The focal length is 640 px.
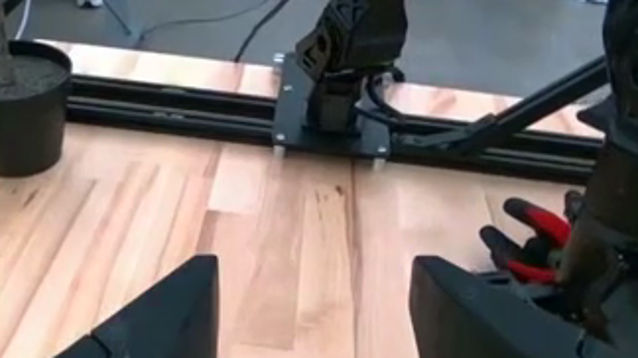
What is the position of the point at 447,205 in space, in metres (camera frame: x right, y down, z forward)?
(0.129, 0.027, 0.661)

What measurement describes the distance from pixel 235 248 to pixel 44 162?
0.704 feet

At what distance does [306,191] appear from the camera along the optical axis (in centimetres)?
64.6

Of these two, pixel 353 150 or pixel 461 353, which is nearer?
pixel 461 353

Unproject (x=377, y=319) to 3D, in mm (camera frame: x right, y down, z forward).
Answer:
(46, 114, 524)

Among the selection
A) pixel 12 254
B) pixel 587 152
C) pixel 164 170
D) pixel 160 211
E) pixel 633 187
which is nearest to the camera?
pixel 633 187

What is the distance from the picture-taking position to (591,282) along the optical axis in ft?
1.39

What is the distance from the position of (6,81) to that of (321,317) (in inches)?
14.30

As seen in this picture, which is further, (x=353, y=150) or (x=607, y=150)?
(x=353, y=150)

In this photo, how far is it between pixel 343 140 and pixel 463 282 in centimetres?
59.9

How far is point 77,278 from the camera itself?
0.51 m

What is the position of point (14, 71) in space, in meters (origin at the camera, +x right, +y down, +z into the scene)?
(-0.290, -0.102, 0.581)

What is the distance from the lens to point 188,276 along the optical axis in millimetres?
95

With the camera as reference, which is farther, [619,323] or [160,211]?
[160,211]

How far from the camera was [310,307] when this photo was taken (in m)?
0.52

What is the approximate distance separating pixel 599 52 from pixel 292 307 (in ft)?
10.33

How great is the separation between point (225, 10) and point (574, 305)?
2.85m

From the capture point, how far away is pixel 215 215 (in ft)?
1.96

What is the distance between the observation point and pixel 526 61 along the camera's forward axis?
305.3cm

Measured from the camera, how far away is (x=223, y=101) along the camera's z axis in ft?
2.39

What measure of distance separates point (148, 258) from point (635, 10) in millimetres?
399

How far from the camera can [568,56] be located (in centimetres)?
317.7

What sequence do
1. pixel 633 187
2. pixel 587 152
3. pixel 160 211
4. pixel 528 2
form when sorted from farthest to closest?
pixel 528 2 > pixel 587 152 > pixel 160 211 > pixel 633 187
